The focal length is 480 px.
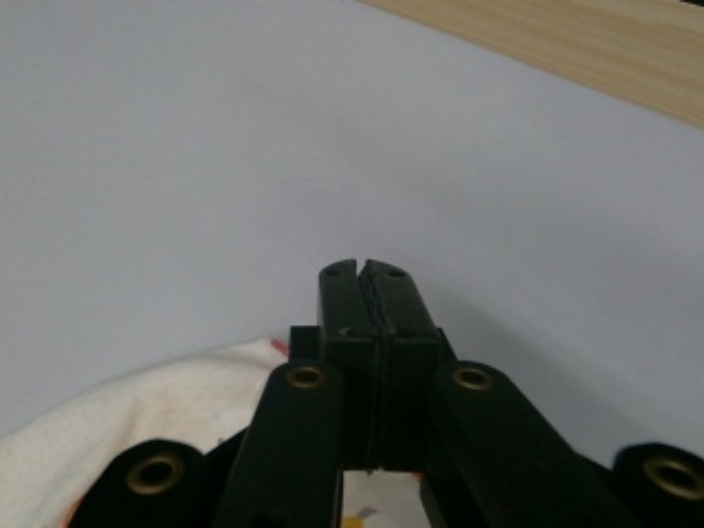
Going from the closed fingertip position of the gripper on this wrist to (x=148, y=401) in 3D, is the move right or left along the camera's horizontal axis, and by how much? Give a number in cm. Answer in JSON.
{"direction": "left", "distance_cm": 5.9}

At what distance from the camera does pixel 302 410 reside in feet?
0.22

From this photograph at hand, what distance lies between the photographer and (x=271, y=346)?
141 mm

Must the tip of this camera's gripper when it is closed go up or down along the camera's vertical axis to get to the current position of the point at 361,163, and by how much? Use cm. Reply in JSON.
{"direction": "up", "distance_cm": 4.4}

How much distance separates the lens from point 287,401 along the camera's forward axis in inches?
2.66

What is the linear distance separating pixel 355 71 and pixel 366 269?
0.402 ft

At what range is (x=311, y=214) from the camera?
0.17m

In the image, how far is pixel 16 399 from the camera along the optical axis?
0.14 meters

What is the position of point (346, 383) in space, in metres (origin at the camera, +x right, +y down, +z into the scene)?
(-0.001, 0.020, 0.079)

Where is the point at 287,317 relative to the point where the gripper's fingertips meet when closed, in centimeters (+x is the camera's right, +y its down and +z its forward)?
(-2.0, 1.1, 3.7)

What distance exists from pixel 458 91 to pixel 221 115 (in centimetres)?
9.8

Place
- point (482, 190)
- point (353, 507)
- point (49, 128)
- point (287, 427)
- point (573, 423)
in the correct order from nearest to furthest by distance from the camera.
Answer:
1. point (287, 427)
2. point (353, 507)
3. point (573, 423)
4. point (482, 190)
5. point (49, 128)

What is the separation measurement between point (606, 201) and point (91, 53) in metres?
0.24

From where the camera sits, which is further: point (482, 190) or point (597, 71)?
point (597, 71)

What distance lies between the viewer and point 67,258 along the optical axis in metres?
0.17

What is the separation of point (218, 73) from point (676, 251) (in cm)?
18.8

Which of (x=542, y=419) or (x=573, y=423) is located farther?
(x=573, y=423)

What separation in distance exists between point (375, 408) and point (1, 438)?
129 millimetres

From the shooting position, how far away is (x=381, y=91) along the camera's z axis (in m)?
0.20

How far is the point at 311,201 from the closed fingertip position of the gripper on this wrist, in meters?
0.07

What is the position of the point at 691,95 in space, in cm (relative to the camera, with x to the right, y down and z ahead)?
(14.0, -7.0, 20.9)

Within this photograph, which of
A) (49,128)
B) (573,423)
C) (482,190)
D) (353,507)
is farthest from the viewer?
(49,128)

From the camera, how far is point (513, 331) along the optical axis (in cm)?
14.3

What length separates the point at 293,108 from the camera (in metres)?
0.20

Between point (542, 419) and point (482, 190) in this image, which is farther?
point (482, 190)

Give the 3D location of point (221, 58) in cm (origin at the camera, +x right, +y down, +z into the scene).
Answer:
(-6.1, -9.6, 21.8)
